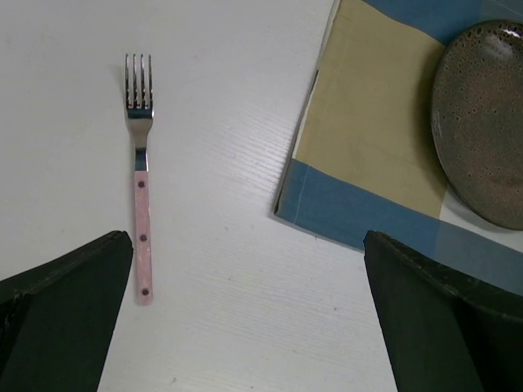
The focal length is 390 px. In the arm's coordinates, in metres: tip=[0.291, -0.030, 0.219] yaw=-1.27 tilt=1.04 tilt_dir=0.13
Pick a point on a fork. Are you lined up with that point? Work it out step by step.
Fork: pixel (142, 213)
Where the gripper would land if lowered vertically: (191, 243)
Offset right in the picture ≈ -0.044 m
Offset up in the picture ≈ 0.025 m
Picture right, in the arm's axes = (cos(yaw), sin(yaw)) = (cos(-1.27), sin(-1.27)) = (0.296, -0.955)
Picture up, in the arm's axes = (-sin(yaw), cos(yaw)) = (0.955, 0.296)
Move = offset right × picture right + offset up × picture up = -0.044 × (0.296, -0.955) + 0.025 × (0.955, 0.296) = (0.011, 0.049) m
Goal = tip + move = (0.291, -0.030) + (0.011, 0.049) = (0.302, 0.019) m
Distance to move = √(0.011² + 0.049²) = 0.050 m
Lined up (within 0.02 m)? 0.050 ≥ 0.02, so no
